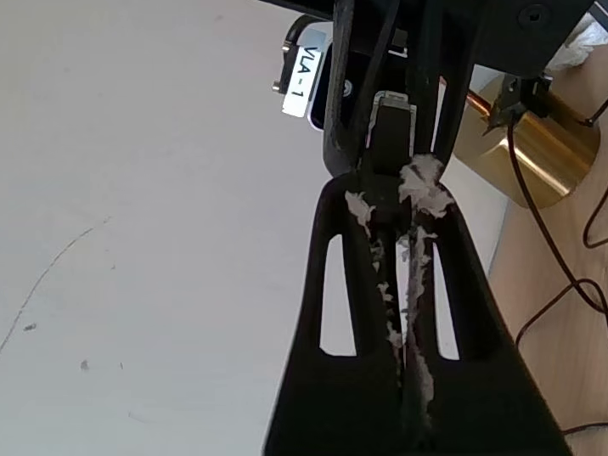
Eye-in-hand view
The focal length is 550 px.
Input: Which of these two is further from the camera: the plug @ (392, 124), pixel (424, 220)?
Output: the plug @ (392, 124)
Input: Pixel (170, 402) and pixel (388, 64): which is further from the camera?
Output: pixel (170, 402)
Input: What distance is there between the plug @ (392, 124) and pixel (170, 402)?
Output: 38.1 cm
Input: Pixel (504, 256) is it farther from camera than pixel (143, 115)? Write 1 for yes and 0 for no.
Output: 1
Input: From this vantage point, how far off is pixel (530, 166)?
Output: 55.9 cm
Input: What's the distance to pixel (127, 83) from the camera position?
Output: 48.7 cm
